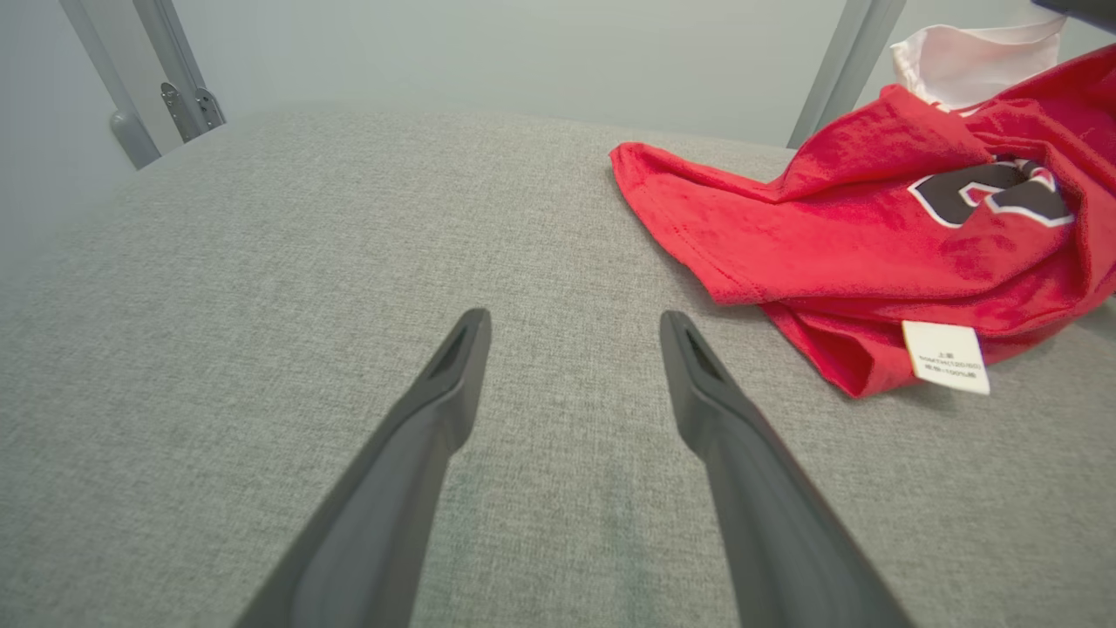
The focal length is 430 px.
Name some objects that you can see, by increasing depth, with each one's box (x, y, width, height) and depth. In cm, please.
- red towel: [611, 45, 505, 353]; 18.5 cm
- white cloth: [891, 17, 175, 94]; 25.3 cm

